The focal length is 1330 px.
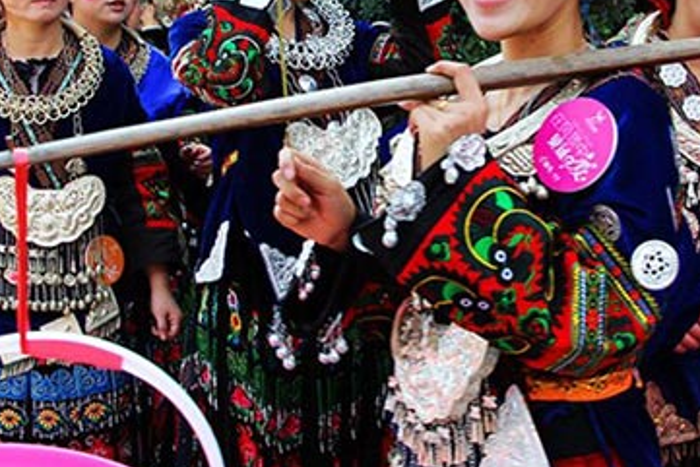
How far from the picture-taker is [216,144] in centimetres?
340

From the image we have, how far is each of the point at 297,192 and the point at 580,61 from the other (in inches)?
18.0

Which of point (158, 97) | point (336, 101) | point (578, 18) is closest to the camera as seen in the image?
point (336, 101)

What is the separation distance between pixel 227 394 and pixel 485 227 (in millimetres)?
1690

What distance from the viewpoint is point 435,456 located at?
2.07 metres

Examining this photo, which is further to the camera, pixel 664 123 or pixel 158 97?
pixel 158 97

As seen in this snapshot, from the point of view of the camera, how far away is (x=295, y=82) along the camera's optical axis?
328 cm

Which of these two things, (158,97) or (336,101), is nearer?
(336,101)

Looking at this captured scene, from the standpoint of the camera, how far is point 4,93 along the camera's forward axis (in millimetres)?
3512

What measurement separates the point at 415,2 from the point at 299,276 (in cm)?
155

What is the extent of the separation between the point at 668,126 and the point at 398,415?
62 cm

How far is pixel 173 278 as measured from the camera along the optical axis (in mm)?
3796

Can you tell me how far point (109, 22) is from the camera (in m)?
4.39

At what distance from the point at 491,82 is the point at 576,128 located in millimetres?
181

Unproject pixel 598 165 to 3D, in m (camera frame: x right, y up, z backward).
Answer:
(0.37, 0.10, -1.98)

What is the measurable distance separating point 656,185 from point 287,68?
1.44 m

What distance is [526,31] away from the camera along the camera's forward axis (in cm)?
214

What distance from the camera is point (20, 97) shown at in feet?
11.5

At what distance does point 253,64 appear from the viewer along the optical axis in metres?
3.10

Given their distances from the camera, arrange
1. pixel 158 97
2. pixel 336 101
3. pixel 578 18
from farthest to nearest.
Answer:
pixel 158 97, pixel 578 18, pixel 336 101

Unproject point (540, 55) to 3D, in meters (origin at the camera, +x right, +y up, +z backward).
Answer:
(0.32, 0.30, -2.19)

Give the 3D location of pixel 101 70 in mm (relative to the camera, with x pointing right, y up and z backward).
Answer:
(-674, 444, -3640)
